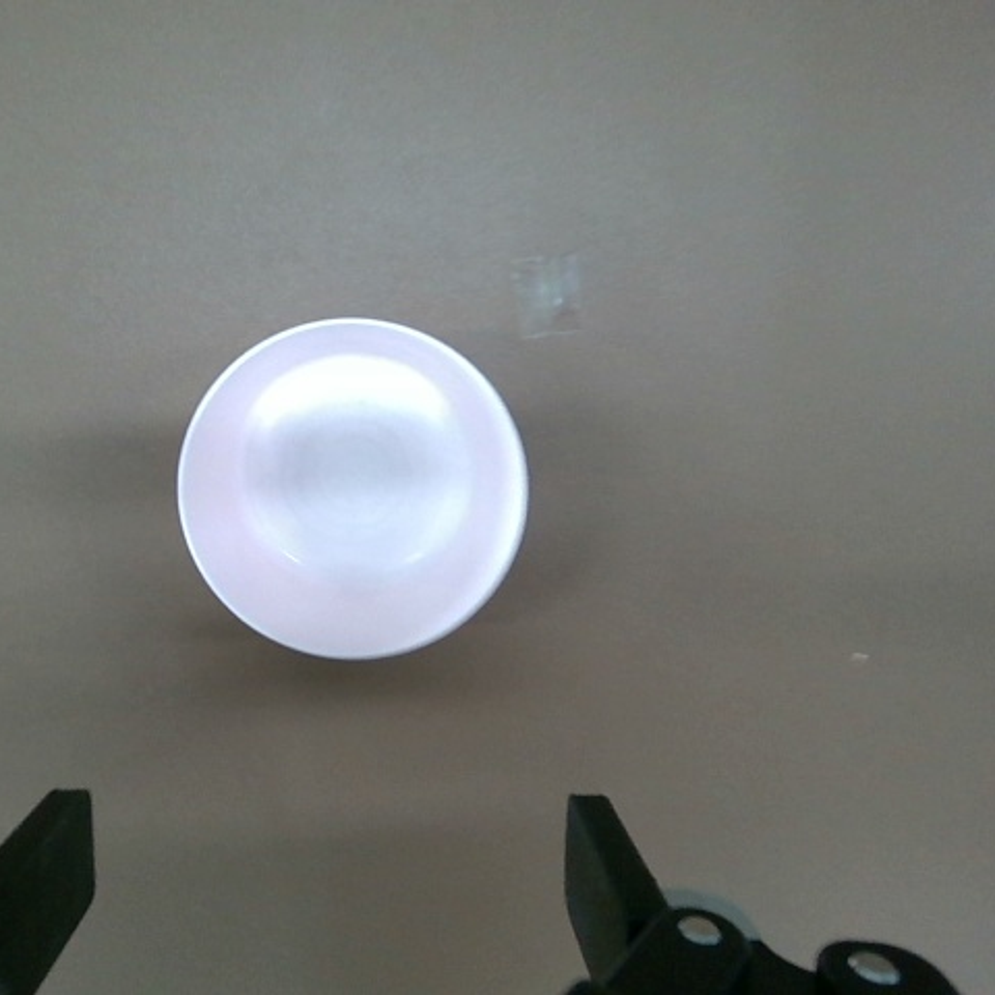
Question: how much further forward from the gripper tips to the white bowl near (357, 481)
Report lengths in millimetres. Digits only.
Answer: 166

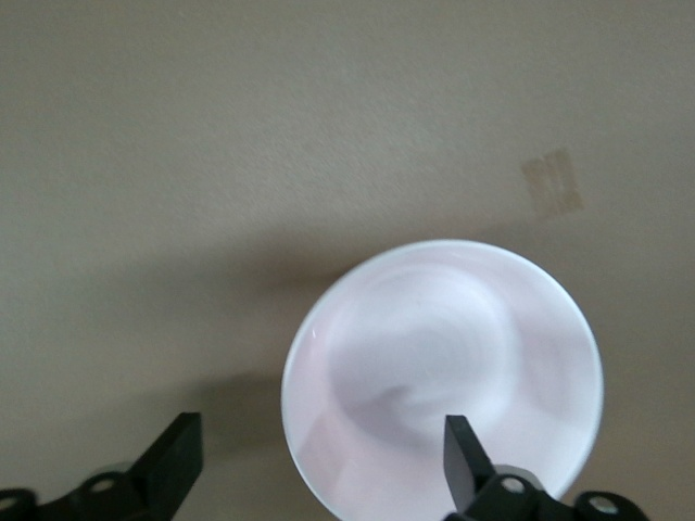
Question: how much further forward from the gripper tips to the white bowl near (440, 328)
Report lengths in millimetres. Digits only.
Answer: 32

